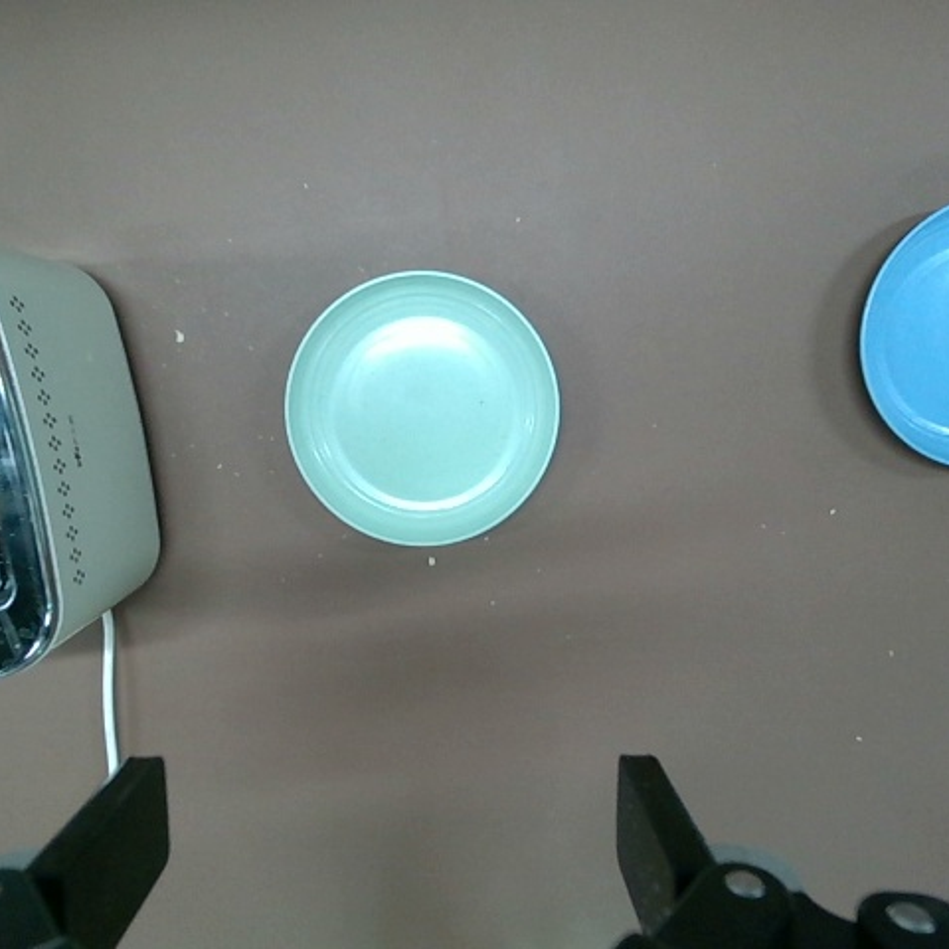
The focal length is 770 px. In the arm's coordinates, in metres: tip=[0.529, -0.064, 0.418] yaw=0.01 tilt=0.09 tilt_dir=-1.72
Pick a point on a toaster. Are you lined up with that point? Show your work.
Toaster: pixel (16, 327)
Going straight down, the gripper lands at: (438, 464)
Offset right in the image ≈ -0.226 m
Offset up in the image ≈ 0.103 m
Image right, in the arm's axes = (cos(yaw), sin(yaw)) = (cos(0.01), sin(0.01)) = (1.000, 0.010)
Image up, in the arm's axes = (-sin(yaw), cos(yaw)) = (-0.010, 1.000)
Move = offset right × image right + offset up × image up = -0.226 × (1.000, 0.010) + 0.103 × (-0.010, 1.000) = (-0.227, 0.101) m
Goal = tip + move = (0.529, -0.064) + (-0.227, 0.101) = (0.302, 0.037) m
Distance to move = √((-0.227)² + 0.101²) = 0.248 m
Lined up (within 0.02 m)? 0.248 ≥ 0.02, so no
